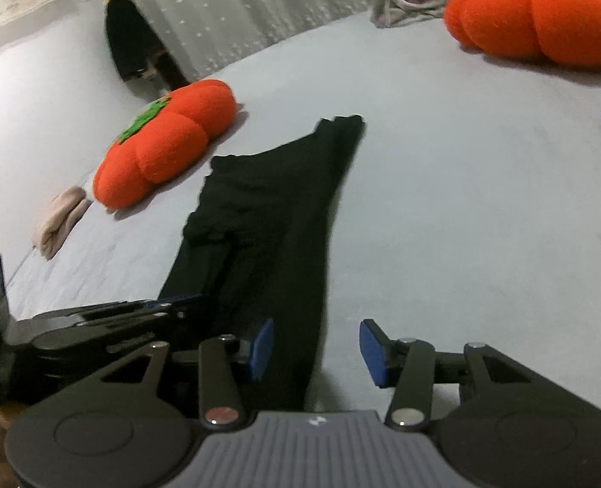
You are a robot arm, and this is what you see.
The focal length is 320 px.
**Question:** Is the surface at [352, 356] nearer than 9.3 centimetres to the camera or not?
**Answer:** No.

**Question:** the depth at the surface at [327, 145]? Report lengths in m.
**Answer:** Approx. 0.329 metres.

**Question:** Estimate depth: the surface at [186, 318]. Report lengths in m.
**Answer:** Approx. 0.191 metres.

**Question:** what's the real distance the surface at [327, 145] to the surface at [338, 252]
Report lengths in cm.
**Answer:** Approx. 14.1 centimetres.

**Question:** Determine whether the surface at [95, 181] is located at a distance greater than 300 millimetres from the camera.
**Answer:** Yes.

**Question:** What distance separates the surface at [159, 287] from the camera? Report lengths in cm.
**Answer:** Approx. 32.7 centimetres.

